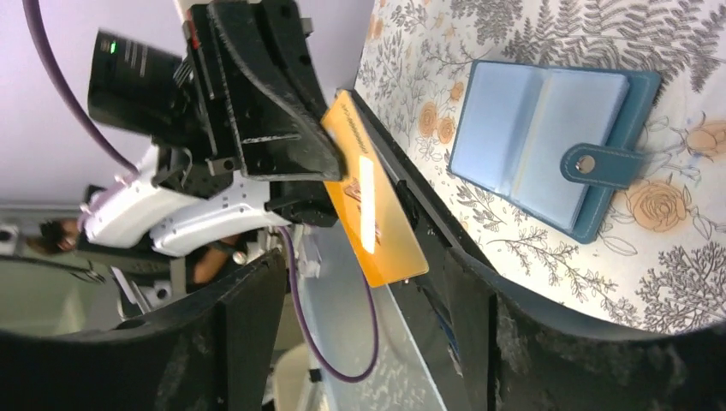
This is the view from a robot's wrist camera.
Input: Is the tan-gold credit card at <366, 203> beyond where the jaws end up after a 4.7cm advance along their pointing direction?
Output: No.
Input: What left-right shift would put the TCP in line with the tan-gold credit card at <366, 203>?
Output: 0.1cm right.
Input: Tell me whether the card holder at <553, 119> is left or right of the end effector.
Output: Right.
